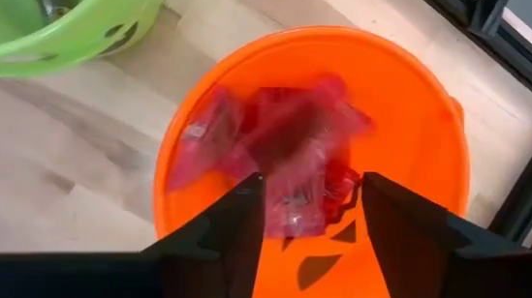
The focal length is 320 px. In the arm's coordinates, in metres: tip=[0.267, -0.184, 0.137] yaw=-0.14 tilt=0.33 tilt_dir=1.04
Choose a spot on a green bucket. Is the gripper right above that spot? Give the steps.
Green bucket: pixel (32, 46)
Spot straight below the gripper: (286, 154)
Gap right in the picture ~ -0.106 m
Gap up in the picture ~ 0.052 m
Picture right, in the arm's axes = (cos(yaw), sin(yaw)) = (cos(-0.14), sin(-0.14)) = (0.990, -0.140)
Picture up, in the arm's axes = (-sin(yaw), cos(yaw)) = (0.140, 0.990)
Move = gap right * picture right + gap up * picture up = -0.106 * (0.990, -0.140) + 0.052 * (0.140, 0.990) = (-0.098, 0.066) m
Target = tip + move = (0.267, -0.184) + (-0.098, 0.066) = (0.169, -0.118) m
Length of the move = sqrt((-0.098)**2 + 0.066**2) = 0.118 m
Lined up (within 0.02 m)? 0.118 >= 0.02, so no
